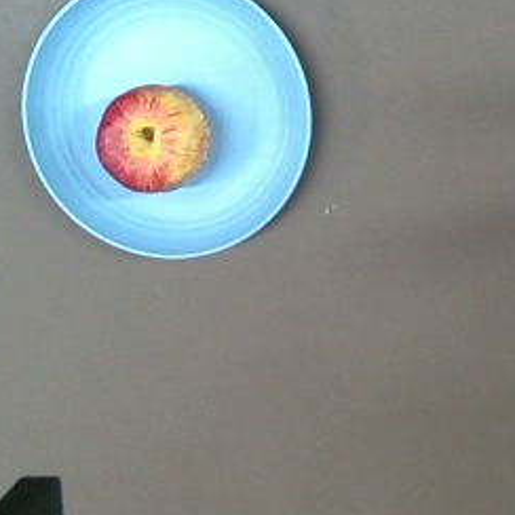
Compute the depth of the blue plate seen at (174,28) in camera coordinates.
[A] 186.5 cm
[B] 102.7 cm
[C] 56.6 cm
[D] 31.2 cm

C

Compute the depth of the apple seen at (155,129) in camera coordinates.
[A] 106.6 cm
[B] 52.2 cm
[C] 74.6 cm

B

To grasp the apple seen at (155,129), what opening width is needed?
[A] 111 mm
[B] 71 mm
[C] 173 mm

B

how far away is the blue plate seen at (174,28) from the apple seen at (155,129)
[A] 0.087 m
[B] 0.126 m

A

